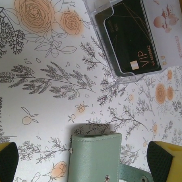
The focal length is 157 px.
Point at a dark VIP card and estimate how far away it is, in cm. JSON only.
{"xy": [128, 33], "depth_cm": 17.3}
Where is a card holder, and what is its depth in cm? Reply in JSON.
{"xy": [96, 160], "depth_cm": 17.3}
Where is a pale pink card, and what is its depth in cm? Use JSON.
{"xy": [168, 31], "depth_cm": 16.1}
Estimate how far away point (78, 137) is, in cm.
16.4
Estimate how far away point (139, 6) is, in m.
0.16
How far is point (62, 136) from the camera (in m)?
0.17
